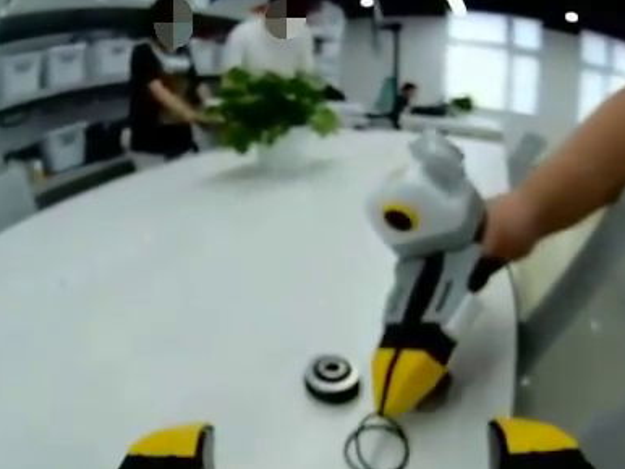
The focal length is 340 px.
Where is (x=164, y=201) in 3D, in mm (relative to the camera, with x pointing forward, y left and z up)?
(771, 355, 84)

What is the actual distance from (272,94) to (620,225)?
773 mm

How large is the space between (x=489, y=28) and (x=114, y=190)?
502.5 cm

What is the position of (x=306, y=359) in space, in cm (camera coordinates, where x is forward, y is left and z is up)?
(29.0, 0.6, -11.0)

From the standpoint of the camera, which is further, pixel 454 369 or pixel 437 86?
pixel 437 86

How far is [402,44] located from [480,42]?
1133mm

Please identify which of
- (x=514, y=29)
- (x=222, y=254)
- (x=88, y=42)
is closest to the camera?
(x=222, y=254)

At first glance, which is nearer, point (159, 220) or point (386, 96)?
point (159, 220)

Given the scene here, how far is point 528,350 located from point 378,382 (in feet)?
0.648

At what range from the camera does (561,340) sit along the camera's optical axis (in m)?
0.254

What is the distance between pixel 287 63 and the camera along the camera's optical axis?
137.9cm

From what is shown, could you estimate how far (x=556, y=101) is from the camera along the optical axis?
3608mm

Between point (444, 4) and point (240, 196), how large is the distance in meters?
5.004

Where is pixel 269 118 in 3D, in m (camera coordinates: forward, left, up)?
(0.830, 0.111, 0.292)

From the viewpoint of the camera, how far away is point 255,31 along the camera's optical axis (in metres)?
1.288

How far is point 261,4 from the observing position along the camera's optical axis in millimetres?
3268

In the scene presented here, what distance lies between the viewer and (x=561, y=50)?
3.364 m

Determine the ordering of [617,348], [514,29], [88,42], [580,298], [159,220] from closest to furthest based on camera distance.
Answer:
1. [617,348]
2. [580,298]
3. [159,220]
4. [88,42]
5. [514,29]

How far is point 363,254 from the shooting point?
471 millimetres

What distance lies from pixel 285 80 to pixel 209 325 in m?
0.689

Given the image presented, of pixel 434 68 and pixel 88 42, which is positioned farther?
pixel 434 68

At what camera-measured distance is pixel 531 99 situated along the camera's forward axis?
3.779m

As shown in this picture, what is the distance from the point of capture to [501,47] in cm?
378.5
